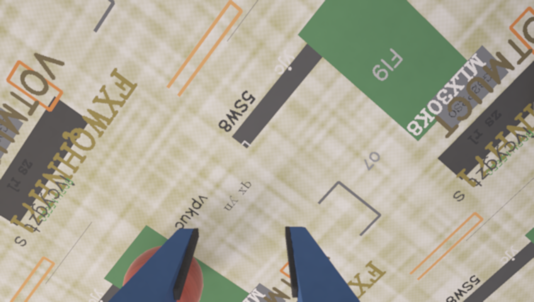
Question: up or down, gripper frame, gripper line to point (326, 124), how far
Tell me briefly.
Answer: Nudge it 3.5 centimeters up.

Question: Horizontal and vertical move so the jaws point at point (528, 123)? Tell me briefly.
Answer: 15.9 centimeters right and 3.5 centimeters up.

Question: Tell the distance of the fingers tips to point (214, 154). Tell me briefly.
Answer: That's about 5.5 centimeters.

Question: What's the along-axis gap between the gripper tips and point (528, 123)? Tell me briefly.
Answer: Approximately 5.2 centimeters.

Question: How far ahead of the fingertips is point (326, 124), measured along the gripper's pointing direction? Tell me briefly.
Answer: 5.1 centimeters or so.

Question: How far should you strafe to line up with point (326, 124)? Tell me briefly.
Answer: About 4.5 centimeters right, I think.

